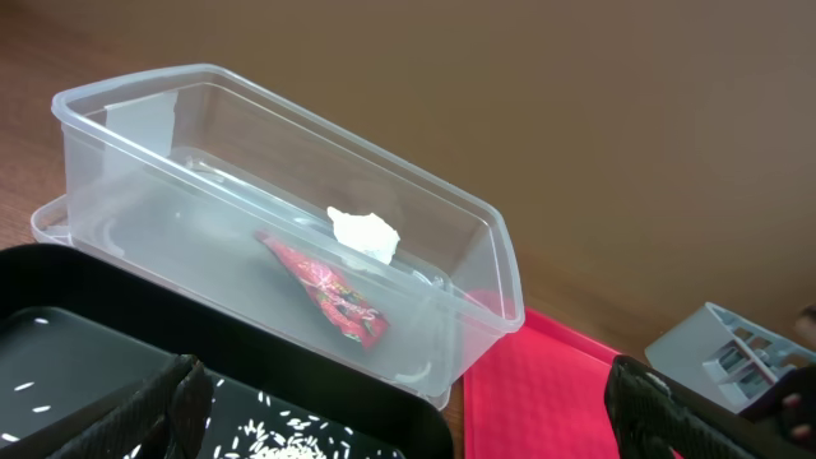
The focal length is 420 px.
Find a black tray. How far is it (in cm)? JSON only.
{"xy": [94, 325], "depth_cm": 24.2}
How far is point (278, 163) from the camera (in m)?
0.414
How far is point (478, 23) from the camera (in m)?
0.518
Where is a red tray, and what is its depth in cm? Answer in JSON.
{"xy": [537, 380], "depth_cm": 39.5}
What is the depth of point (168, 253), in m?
0.273
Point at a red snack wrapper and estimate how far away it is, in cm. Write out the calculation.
Position in the image: (352, 316)
Opposite edges: (270, 234), (378, 339)
Apparent size = √((378 - 270)² + (339 - 234)²) = 151 px
Real size ≈ 10.1 cm
Depth = focal length · real size / apparent size = 420 · 10.1 / 151 = 28.1 cm
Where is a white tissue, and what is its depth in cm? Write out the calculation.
Position in the image: (364, 233)
Opposite edges: (328, 215), (396, 246)
Apparent size = √((396 - 328)² + (246 - 215)²) = 75 px
Real size ≈ 6.9 cm
Depth = focal length · real size / apparent size = 420 · 6.9 / 75 = 38.6 cm
